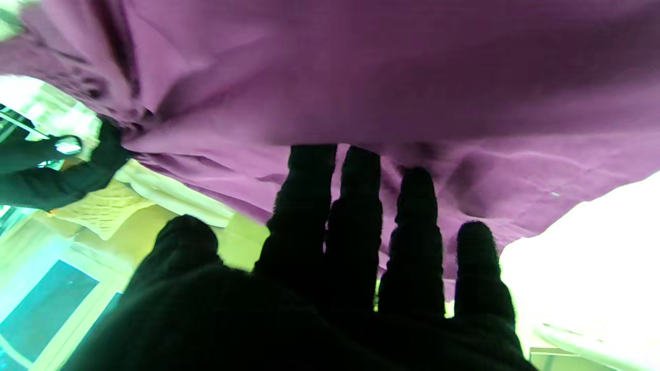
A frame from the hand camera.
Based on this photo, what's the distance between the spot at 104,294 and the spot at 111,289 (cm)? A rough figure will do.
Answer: ~2 cm
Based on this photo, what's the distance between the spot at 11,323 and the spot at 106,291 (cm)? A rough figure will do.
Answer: ~29 cm
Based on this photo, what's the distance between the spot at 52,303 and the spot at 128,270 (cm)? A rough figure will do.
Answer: ~24 cm
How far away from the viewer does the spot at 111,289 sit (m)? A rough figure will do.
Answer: I'd estimate 0.87 m.
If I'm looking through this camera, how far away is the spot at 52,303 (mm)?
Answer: About 859 mm from the camera.
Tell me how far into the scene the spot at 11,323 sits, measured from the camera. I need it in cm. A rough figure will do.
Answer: The spot at 11,323 sits about 84 cm away.
